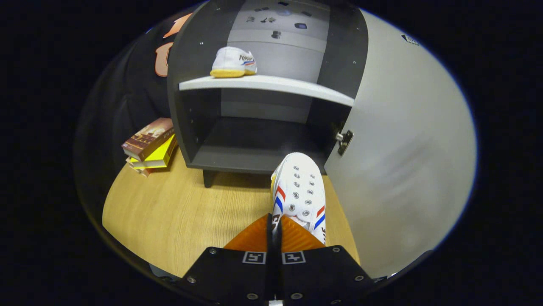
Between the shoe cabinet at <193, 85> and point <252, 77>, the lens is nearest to the shoe cabinet at <193, 85>.
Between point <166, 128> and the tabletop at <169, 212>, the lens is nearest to the tabletop at <169, 212>.
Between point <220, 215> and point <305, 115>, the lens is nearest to point <220, 215>.
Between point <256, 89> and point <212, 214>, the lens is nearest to point <212, 214>.
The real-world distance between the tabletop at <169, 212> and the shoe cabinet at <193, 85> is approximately 36.7 cm.
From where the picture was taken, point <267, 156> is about 36.6 cm away.
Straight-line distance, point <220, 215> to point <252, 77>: 39.3 cm.
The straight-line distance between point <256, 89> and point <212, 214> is 49.4 cm.
